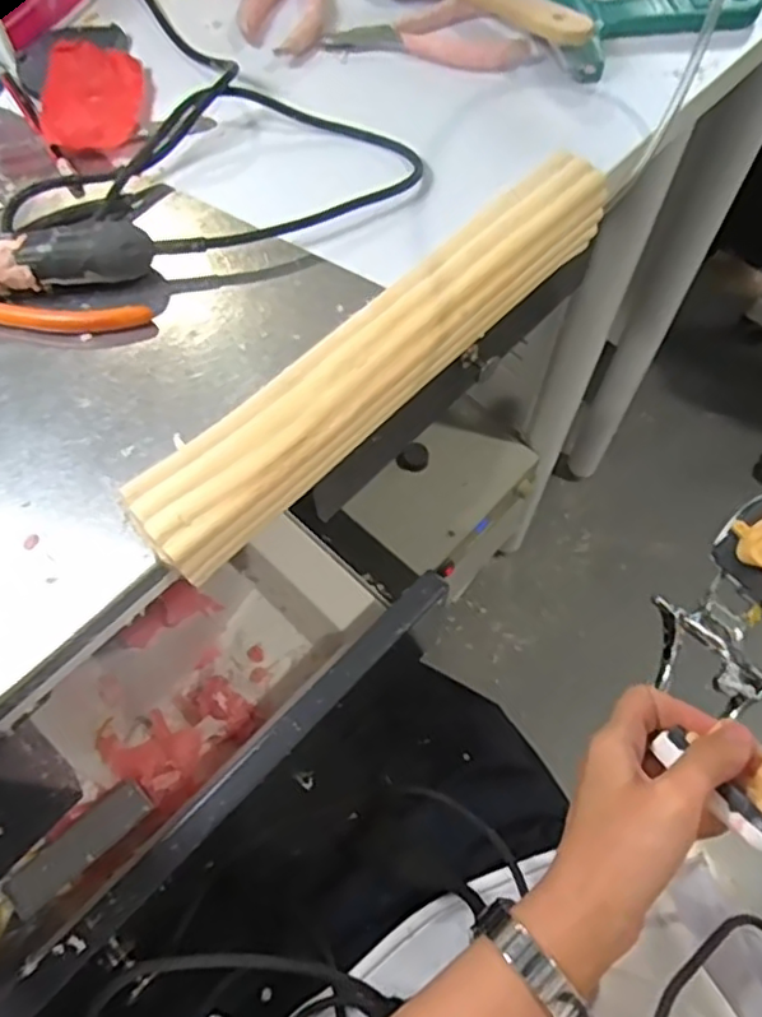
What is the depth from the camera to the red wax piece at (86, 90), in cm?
43.3
